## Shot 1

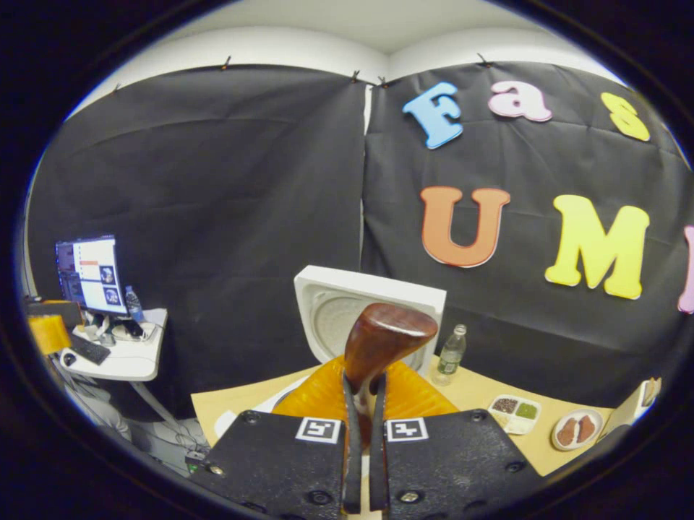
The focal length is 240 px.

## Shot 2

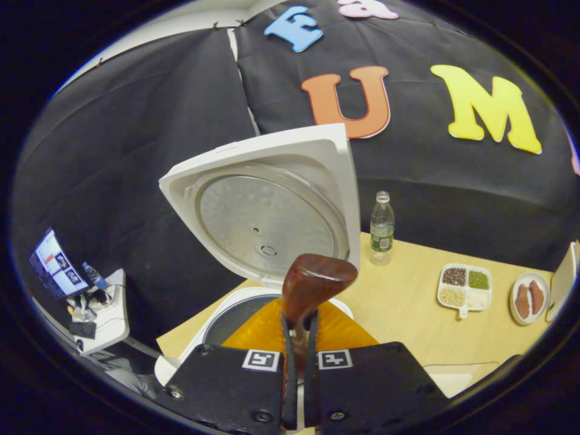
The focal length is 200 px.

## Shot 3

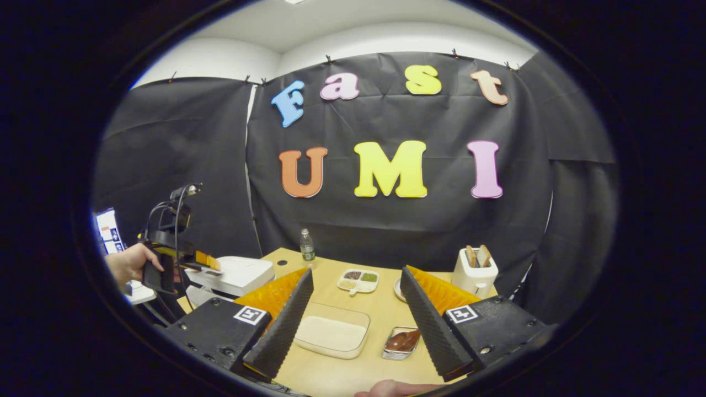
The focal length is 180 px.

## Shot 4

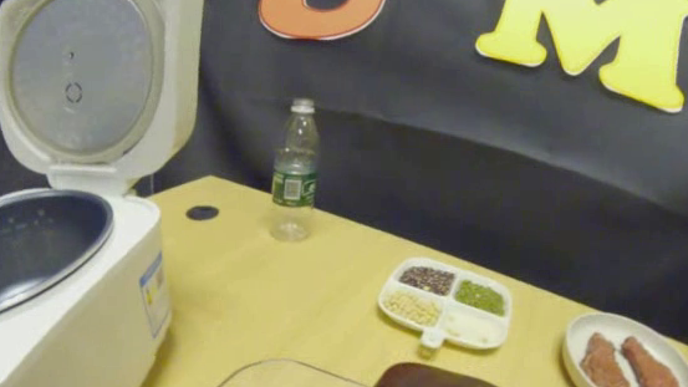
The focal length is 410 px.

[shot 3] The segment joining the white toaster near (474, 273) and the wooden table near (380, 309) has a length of 33.9 centimeters.
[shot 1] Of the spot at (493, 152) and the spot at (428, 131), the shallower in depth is the spot at (493, 152).
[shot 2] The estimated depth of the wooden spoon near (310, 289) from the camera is 8.8 centimeters.
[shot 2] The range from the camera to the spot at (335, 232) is 18.0 centimeters.
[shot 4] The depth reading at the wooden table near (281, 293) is 46.2 centimeters.
